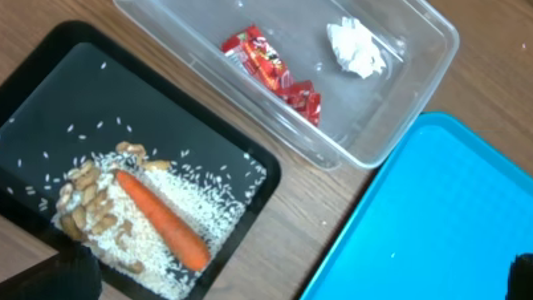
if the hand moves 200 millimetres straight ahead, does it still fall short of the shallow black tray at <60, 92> Yes.
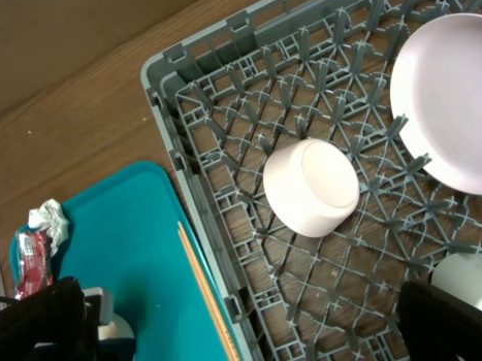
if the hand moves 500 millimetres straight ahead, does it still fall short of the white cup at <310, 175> No.
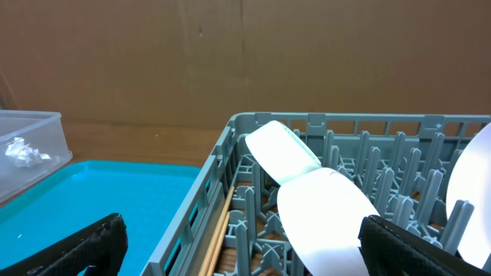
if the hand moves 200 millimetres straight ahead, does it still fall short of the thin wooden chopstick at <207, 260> No.
